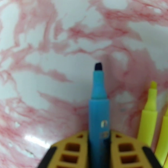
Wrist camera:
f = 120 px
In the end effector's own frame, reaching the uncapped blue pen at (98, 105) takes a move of 0.4 centimetres left, 3.5 centimetres up and 0.2 centimetres forward.
